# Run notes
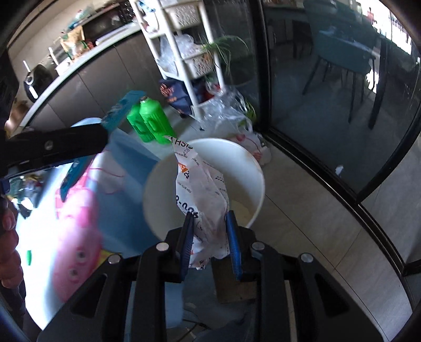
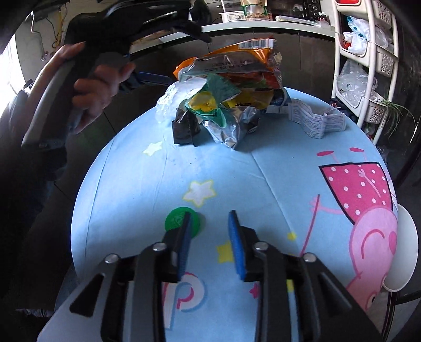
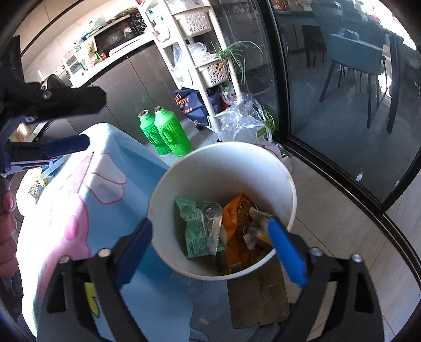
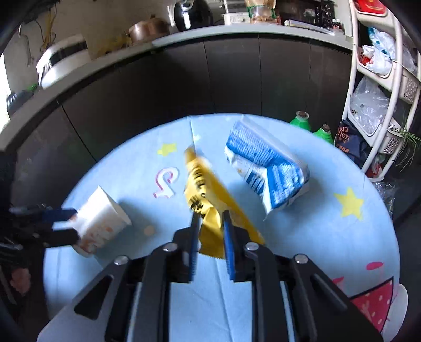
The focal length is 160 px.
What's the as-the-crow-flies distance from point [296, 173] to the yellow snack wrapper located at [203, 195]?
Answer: roughly 0.085 meters
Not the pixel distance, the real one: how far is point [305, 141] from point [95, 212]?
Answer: Just about 0.307 meters.
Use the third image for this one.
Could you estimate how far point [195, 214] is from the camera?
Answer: 0.247 meters, roughly.
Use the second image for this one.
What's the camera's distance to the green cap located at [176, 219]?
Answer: 0.163 meters from the camera.
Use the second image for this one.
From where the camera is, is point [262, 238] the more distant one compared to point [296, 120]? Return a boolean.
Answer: False
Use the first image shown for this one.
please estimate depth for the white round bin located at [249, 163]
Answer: The camera is 0.255 meters from the white round bin located at [249, 163].
